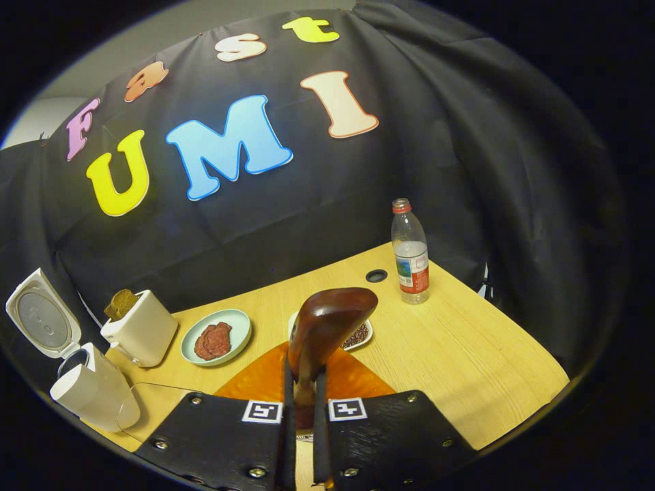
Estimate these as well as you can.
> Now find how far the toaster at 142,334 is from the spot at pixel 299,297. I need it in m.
0.448 m
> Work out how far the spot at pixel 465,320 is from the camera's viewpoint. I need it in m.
0.309 m
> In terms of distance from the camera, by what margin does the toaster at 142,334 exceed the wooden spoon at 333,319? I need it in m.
0.285 m
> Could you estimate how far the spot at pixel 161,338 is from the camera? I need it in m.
0.422 m
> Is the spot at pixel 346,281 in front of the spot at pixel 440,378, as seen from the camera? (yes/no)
no
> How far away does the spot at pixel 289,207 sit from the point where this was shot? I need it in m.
0.651 m
